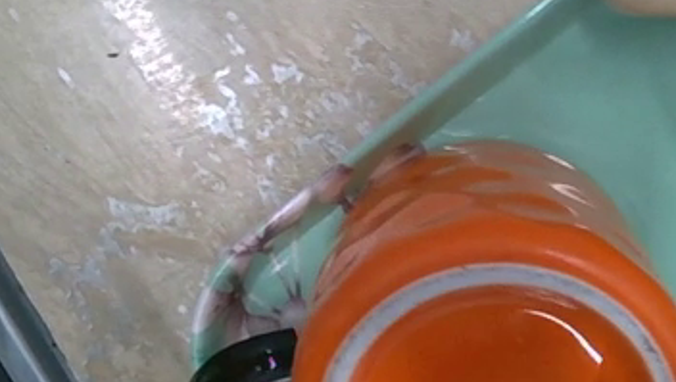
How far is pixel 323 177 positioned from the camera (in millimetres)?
215

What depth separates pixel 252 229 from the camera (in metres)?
0.220

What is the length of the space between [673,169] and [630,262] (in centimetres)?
8.8

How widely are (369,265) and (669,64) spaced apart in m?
0.114

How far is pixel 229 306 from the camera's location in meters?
0.234

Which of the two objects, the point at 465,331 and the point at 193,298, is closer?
the point at 465,331

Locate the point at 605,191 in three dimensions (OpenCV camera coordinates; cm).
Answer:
(7.4, 0.0, 22.2)

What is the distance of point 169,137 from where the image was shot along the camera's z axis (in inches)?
9.40

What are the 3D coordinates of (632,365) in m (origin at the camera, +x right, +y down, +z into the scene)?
(0.054, 0.032, 0.143)

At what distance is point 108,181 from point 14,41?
44mm

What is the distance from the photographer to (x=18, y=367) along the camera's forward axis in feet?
0.839

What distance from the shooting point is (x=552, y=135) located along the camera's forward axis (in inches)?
8.75

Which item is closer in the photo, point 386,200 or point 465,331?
point 465,331

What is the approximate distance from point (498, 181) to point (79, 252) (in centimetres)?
13.5

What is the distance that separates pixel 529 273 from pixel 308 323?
0.142 feet

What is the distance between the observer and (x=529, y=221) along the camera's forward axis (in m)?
0.144

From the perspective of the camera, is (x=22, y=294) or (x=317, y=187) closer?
(x=317, y=187)

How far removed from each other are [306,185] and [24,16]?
0.088 metres

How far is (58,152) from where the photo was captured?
24.4cm

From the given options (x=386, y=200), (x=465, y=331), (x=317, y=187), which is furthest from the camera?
(x=317, y=187)

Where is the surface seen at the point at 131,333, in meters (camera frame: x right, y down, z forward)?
(-0.062, 0.043, 0.253)

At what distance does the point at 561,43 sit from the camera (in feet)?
0.713

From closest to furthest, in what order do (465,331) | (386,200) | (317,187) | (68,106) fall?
(465,331) → (386,200) → (317,187) → (68,106)
